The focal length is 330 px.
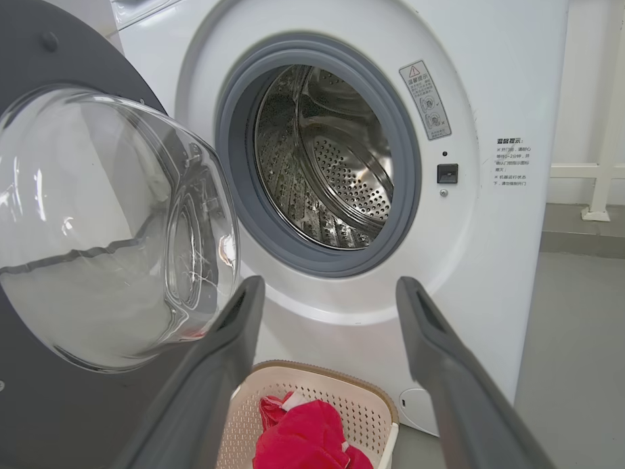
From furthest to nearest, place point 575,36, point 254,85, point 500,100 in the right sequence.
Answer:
point 575,36
point 254,85
point 500,100

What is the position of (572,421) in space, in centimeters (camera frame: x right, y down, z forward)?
(42.2, 30.5, 51.9)

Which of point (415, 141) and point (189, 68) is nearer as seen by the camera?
point (415, 141)

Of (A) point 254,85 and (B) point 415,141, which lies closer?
(B) point 415,141

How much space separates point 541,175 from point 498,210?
1.96 inches

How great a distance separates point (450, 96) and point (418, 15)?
8.0 cm

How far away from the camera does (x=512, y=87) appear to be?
27.8cm

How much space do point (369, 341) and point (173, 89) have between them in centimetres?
48.1

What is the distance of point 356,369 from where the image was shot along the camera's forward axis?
0.545m

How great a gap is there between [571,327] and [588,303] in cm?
10.7

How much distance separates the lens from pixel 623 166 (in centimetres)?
86.6

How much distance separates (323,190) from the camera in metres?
0.784

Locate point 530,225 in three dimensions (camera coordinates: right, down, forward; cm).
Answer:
(21.2, -0.9, 31.7)

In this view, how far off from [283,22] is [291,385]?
1.778ft

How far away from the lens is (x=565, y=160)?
3.145ft

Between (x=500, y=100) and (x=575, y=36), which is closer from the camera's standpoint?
(x=500, y=100)

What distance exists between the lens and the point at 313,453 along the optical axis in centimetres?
44.4

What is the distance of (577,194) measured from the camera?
979 mm

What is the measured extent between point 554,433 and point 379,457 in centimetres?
28.5

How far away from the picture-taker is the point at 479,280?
0.368 m

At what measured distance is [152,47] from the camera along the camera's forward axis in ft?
1.572

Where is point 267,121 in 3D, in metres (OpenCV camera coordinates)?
(-0.081, -0.203, 0.592)

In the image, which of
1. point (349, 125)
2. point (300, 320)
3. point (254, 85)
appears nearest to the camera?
point (254, 85)
